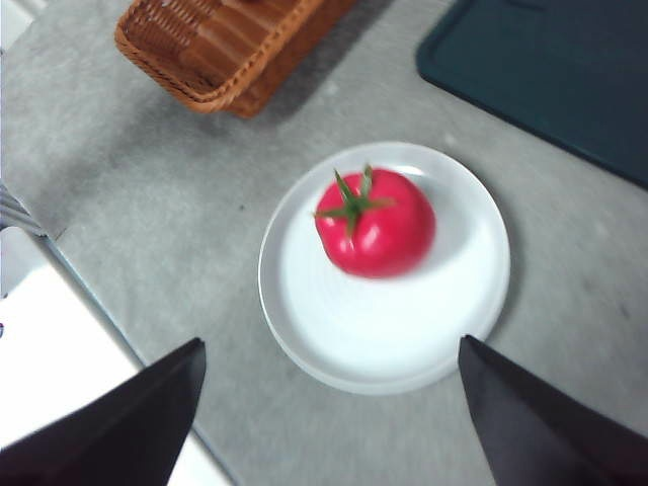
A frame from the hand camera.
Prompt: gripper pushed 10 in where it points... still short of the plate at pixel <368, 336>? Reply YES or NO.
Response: NO.

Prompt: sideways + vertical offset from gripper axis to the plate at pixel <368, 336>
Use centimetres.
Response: Move the gripper 2.5 cm right and 11.1 cm down.

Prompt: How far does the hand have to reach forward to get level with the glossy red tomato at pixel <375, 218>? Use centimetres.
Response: That'd be 16.9 cm.

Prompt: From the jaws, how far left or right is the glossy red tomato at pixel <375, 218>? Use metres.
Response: 0.027 m right or so.

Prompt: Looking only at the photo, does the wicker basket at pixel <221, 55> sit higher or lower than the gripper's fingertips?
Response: In the photo, the wicker basket at pixel <221, 55> appears higher than the gripper's fingertips.

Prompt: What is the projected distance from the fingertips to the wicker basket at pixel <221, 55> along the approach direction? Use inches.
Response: 16.1 in more.

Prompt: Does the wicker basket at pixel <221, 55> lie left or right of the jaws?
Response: That's left.

